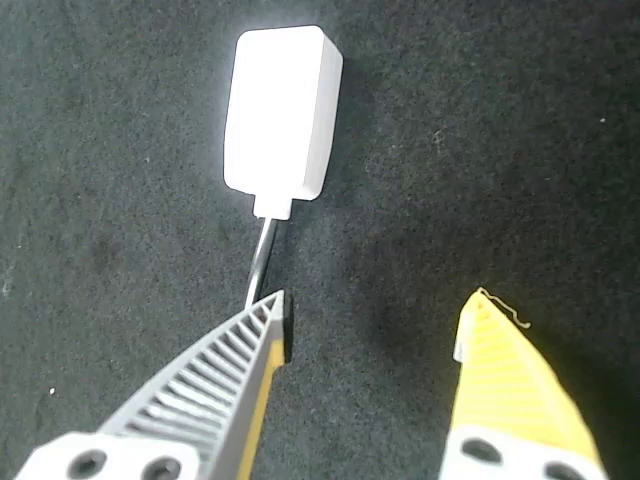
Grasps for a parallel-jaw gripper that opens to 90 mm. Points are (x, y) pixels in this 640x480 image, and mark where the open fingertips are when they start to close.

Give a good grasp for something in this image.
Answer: [[219, 129], [363, 137]]

